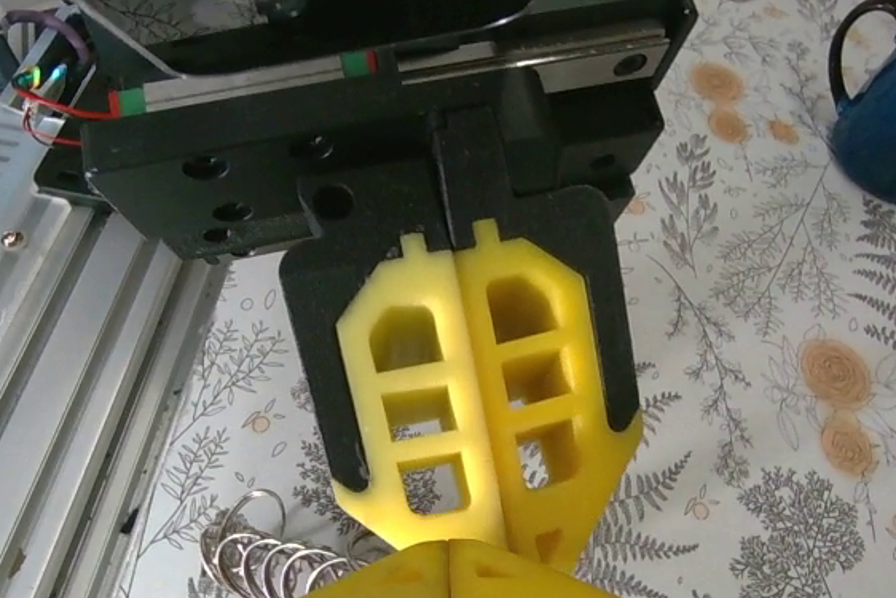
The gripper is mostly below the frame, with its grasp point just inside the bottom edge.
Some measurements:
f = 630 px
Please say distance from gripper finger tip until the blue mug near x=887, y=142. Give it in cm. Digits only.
40.5
